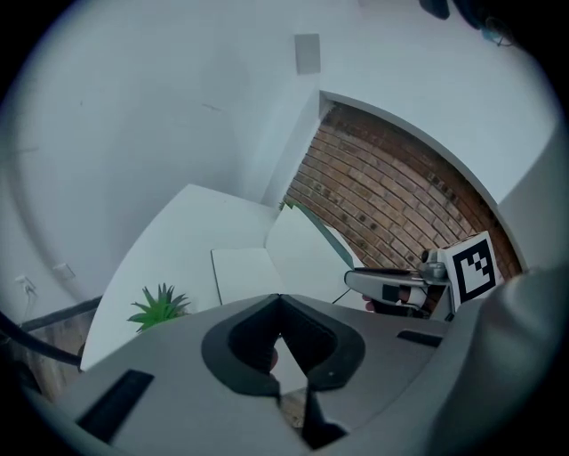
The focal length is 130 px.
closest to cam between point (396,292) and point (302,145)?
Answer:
point (396,292)
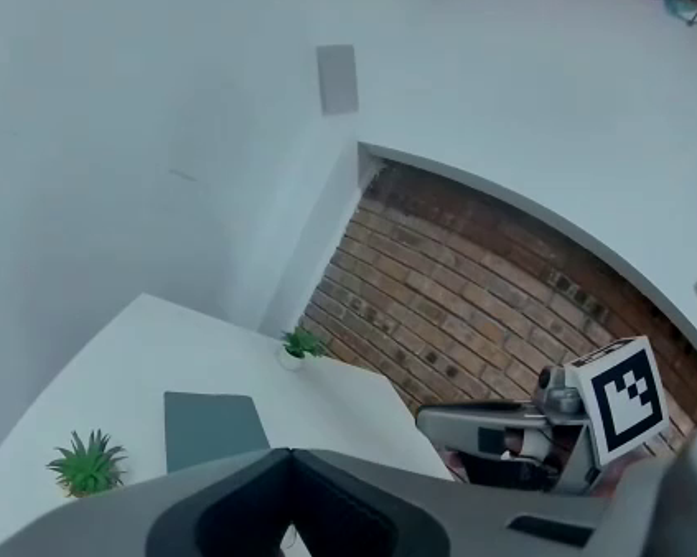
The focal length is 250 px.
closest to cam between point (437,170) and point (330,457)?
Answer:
point (330,457)
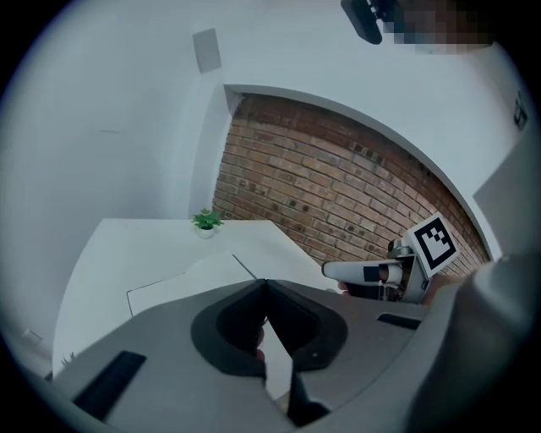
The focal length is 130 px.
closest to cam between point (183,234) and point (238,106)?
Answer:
point (183,234)
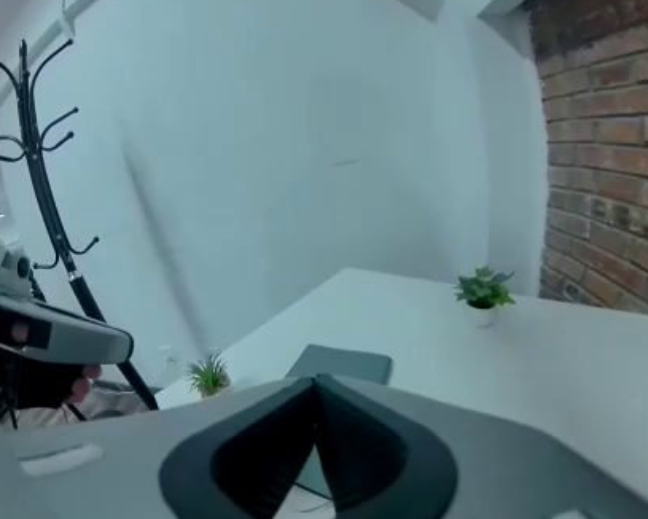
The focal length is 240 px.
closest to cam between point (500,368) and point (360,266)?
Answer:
point (500,368)
